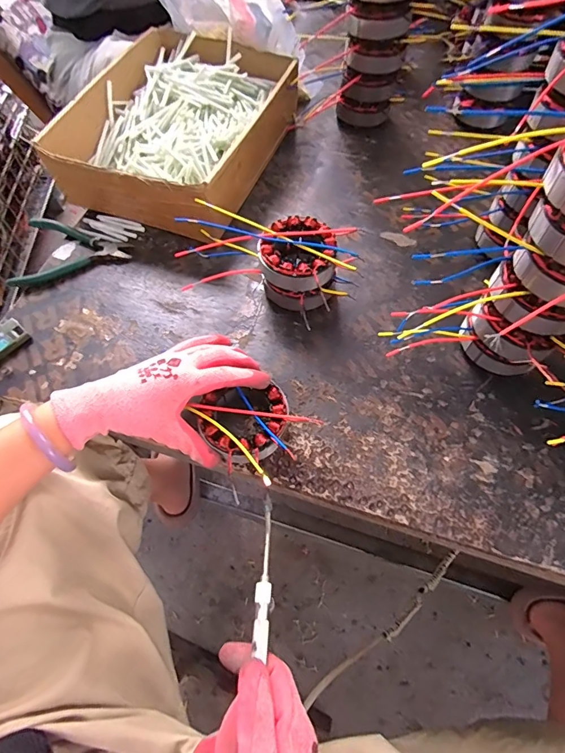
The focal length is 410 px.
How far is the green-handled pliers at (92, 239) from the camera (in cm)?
52.5
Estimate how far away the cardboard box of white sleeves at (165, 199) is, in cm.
58.6
